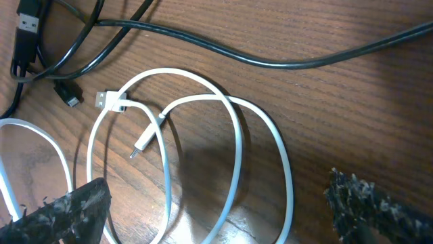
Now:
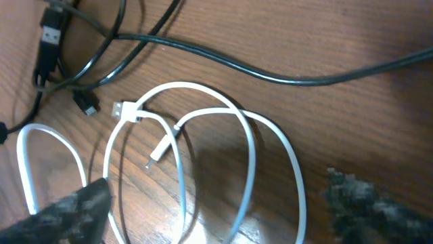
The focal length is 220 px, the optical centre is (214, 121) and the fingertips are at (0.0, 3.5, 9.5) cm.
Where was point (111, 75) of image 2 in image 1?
[93, 64]
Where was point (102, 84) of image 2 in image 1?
[84, 73]
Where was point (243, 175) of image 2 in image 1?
[230, 164]
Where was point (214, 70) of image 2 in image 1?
[199, 55]
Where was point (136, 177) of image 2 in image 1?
[122, 168]
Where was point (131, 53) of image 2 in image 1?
[113, 41]
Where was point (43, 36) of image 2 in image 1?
[20, 24]
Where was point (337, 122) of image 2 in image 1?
[325, 105]
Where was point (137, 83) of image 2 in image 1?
[120, 72]
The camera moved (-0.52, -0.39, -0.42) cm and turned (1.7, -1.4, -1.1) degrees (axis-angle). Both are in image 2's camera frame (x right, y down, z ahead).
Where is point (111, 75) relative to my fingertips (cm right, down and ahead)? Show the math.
In image 1: (93, 64)
Lens distortion: small
Without the rotation = (93, 64) rotated by (-1.7, 1.4, 1.1) degrees = (102, 69)
Shift in x = 102 - 111 = -9 px, too small to triangulate
Depth by eye ~ 16.1 cm
Right of the camera = (x - centre x) * depth / focal length = (111 - 214) * 16.1 / 220 = -7.5 cm
Down from the camera = (y - centre y) * depth / focal length = (75 - 121) * 16.1 / 220 = -3.4 cm
From the fingertips = (right, down, depth) - fingertips = (-7.5, -3.4, 16.1) - (0.0, 3.5, 9.5) = (-7.5, -6.9, 6.6) cm
Between the fingers? no
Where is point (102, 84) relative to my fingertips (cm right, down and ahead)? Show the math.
In image 1: (84, 73)
Lens distortion: small
Without the rotation = (84, 73) rotated by (-1.7, 1.4, 1.1) degrees = (93, 78)
Shift in x = 93 - 102 = -9 px, too small to triangulate
Depth by eye ~ 16.6 cm
Right of the camera = (x - centre x) * depth / focal length = (102 - 214) * 16.6 / 220 = -8.5 cm
Down from the camera = (y - centre y) * depth / focal length = (84 - 121) * 16.6 / 220 = -2.8 cm
From the fingertips = (right, down, depth) - fingertips = (-8.5, -2.8, 16.6) - (0.0, 3.5, 9.5) = (-8.5, -6.3, 7.1) cm
Between the fingers? no
